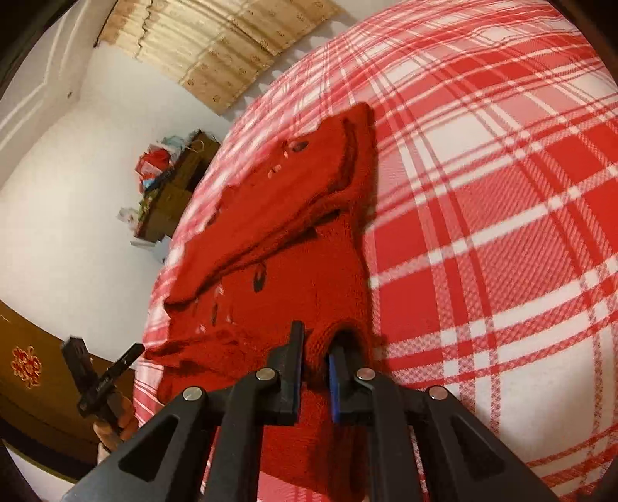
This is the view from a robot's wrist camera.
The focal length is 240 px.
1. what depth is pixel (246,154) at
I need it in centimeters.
48.3cm.
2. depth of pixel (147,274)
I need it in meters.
1.820m.
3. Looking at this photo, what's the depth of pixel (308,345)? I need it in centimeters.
9.9cm.
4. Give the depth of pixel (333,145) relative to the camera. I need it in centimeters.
18.2cm.
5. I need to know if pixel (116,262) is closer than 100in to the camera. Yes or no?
Yes.
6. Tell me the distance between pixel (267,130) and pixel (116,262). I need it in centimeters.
203.1cm.
